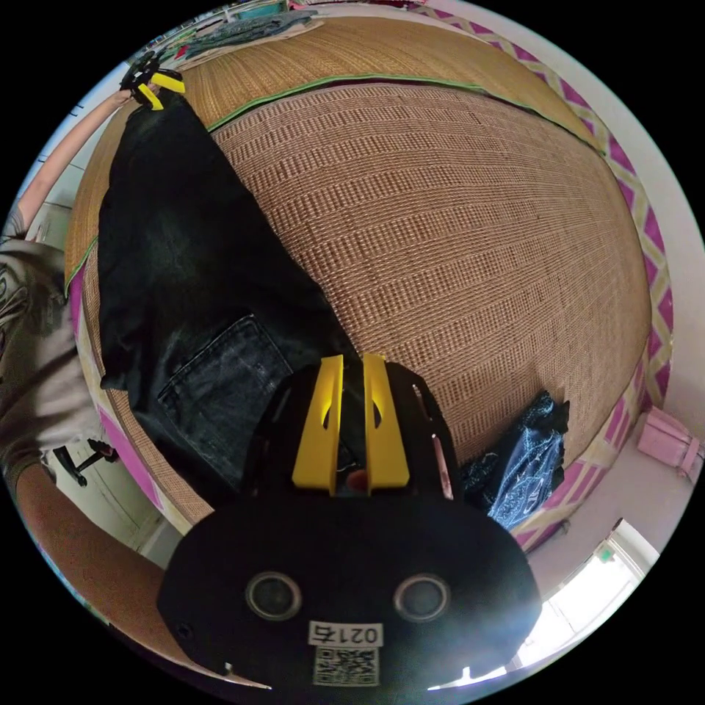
The camera is separated from pixel 440,255 by 22cm.
Between pixel 188,247 and pixel 521,435, the one lying at greater depth is pixel 521,435.
From the viewpoint of this photo, pixel 250,368 is 22cm away.
The camera is separated from pixel 303,262 by 22cm.
The distance separating pixel 173,313 and pixel 521,435 is roughly 50cm.
